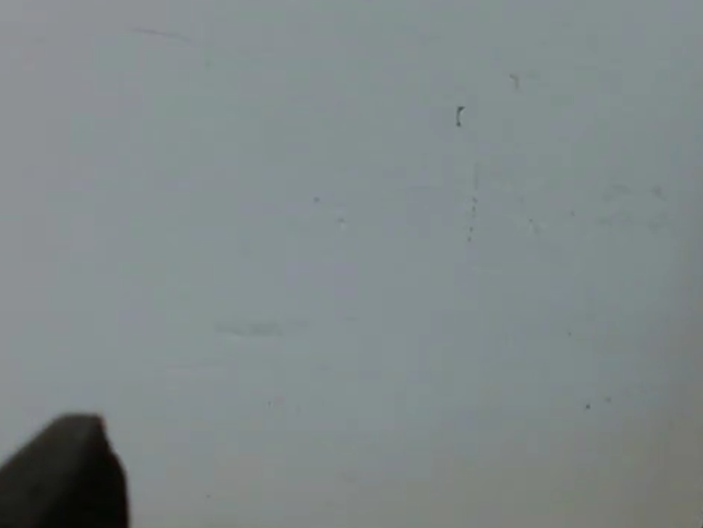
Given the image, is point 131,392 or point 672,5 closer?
point 672,5

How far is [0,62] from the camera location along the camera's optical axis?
35.4cm

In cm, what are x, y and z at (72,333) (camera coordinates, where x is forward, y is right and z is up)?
(40.1, -8.0, -2.0)

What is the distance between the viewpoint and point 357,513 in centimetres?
43.3

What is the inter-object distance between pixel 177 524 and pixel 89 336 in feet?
0.247

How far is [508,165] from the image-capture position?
14.21 inches

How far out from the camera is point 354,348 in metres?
0.398

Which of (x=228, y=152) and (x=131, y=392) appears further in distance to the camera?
(x=131, y=392)

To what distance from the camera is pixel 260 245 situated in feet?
1.247

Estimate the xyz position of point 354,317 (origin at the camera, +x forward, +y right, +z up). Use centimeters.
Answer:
(39.2, 0.1, -1.5)

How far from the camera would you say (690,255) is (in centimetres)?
37.2

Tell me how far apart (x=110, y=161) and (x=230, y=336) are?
64 mm

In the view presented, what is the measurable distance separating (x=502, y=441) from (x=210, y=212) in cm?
11.6

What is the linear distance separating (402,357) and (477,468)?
0.048m

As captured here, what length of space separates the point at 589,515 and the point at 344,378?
9.3 centimetres

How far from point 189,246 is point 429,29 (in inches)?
3.69

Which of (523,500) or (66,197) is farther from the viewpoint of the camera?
(523,500)

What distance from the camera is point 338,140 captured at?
36.0 cm

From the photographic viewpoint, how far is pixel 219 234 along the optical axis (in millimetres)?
379

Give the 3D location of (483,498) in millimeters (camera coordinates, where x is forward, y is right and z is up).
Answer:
(427, 41, -73)

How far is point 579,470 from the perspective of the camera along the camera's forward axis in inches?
16.45
